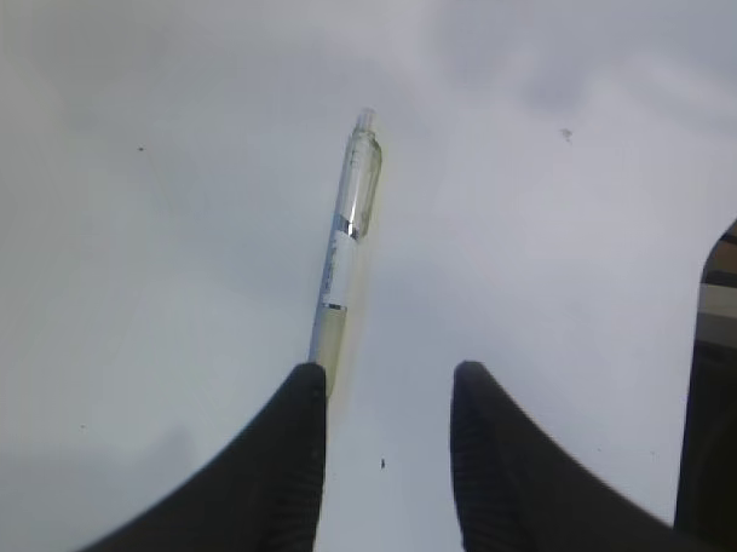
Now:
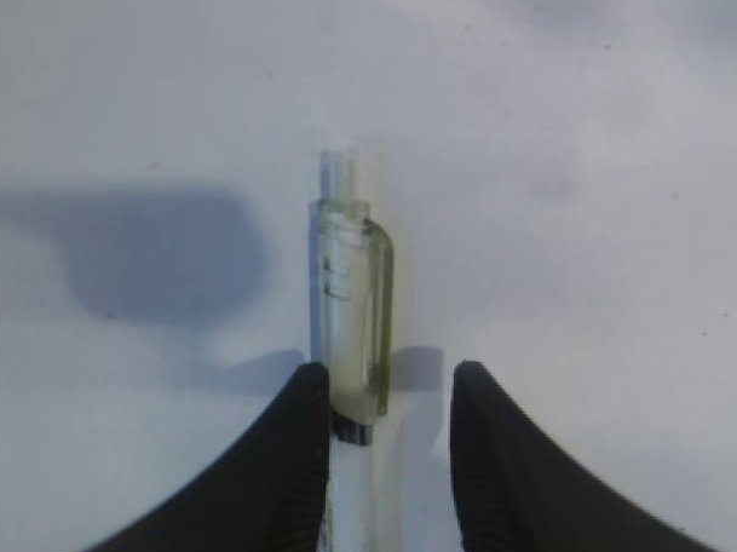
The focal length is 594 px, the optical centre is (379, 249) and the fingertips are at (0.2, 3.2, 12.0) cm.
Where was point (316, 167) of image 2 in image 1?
[355, 114]
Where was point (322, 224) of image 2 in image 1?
[355, 137]
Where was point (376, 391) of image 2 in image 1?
[364, 222]
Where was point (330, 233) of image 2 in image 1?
[357, 140]
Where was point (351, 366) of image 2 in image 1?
[357, 197]
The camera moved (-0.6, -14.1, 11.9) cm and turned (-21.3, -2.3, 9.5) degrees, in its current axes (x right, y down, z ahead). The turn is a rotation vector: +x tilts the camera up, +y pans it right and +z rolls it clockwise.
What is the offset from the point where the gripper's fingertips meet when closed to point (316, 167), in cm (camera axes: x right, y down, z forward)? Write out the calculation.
Same point in image 1: (355, 114)
Lens distortion: small
Without the rotation = (355, 114) rotated by (21.3, 2.3, -9.5) degrees = (331, -146)
Parallax in y = -146 - 167 = -313 px
Pixels from centre = -146 - 249 = -395 px
Depth = (focal length · move down - pixels from centre · move ahead) / parallax = (594 · (-14.1) - (-395) · 11.9) / (-313) = (-8375.4 - (-4700.5)) / (-313) = -3674.9 / (-313) = 11.7 cm
Right of the camera = (x - centre x) · depth / focal length = (316 - 379) · 11.7 / 594 = -1.2 cm
Down from the camera = (y - centre y) · depth / focal length = (167 - 249) · 11.7 / 594 = -1.6 cm
From the fingertips = (right, down, depth) - fingertips = (-1.2, -1.6, 11.7) - (0.2, 3.2, 12.0) = (-1.4, -4.8, -0.3) cm
Between the fingers? no
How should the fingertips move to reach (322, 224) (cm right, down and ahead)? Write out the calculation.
Same point in image 1: (355, 137)
Lens distortion: small
Without the rotation = (355, 137) rotated by (21.3, 2.3, -9.5) degrees = (336, -116)
Parallax in y = -116 - 224 = -340 px
Pixels from centre = -116 - 249 = -365 px
Depth = (focal length · move down - pixels from centre · move ahead) / parallax = (594 · (-14.1) - (-365) · 11.9) / (-340) = (-8375.4 - (-4343.5)) / (-340) = -4031.9 / (-340) = 11.9 cm
Right of the camera = (x - centre x) · depth / focal length = (322 - 379) · 11.9 / 594 = -1.1 cm
Down from the camera = (y - centre y) · depth / focal length = (224 - 249) · 11.9 / 594 = -0.5 cm
From the fingertips = (right, down, depth) - fingertips = (-1.1, -0.5, 11.9) - (0.2, 3.2, 12.0) = (-1.3, -3.7, -0.1) cm
Between the fingers? no
